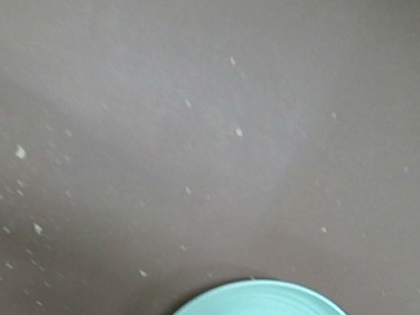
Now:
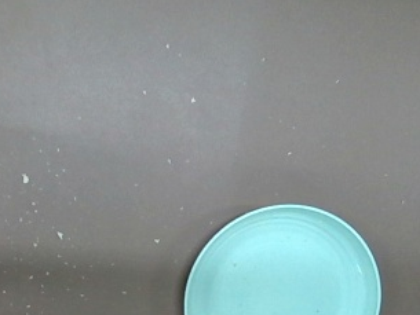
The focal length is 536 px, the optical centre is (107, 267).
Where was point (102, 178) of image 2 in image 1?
[107, 182]
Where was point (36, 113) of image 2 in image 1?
[58, 83]
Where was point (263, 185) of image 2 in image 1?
[282, 254]
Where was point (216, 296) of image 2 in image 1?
out of view
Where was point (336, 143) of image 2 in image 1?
[379, 237]
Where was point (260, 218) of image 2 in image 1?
[266, 290]
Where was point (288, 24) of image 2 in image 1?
[376, 85]
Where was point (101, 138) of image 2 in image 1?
[121, 137]
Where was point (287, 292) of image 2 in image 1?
out of view
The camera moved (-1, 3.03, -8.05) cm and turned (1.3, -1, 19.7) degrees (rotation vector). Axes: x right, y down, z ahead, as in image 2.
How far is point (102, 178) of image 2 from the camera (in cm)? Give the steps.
Same point in image 1: (107, 182)
Lens distortion: small
With the camera's turn undone = (107, 182) rotated by (-1.3, 1, -19.7) degrees = (90, 198)
Shift in y = 198 - 178 = 20 px
Pixels from centre = 198 - 267 = -69 px
Depth = (focal length × move down - pixels from centre × move ahead) / shift = (536 × 3.03 - (-69) × (-8.05)) / 20 = (1624.08 - 555.45) / 20 = 1068.63 / 20 = 53.4 cm
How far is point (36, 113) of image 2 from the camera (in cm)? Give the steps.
Same point in image 1: (58, 83)
Lens distortion: small
With the camera's turn undone = (58, 83) rotated by (-1.3, 1, -19.7) degrees = (11, 122)
Shift in x = 11 - 36 = -25 px
Pixels from centre = 11 - 107 = -96 px
Depth = (focal length × move right - pixels from centre × move ahead) / shift = (536 × (-1) - (-96) × (-8.05)) / (-25) = (-536 - 772.8) / (-25) = -1308.8 / (-25) = 52.4 cm
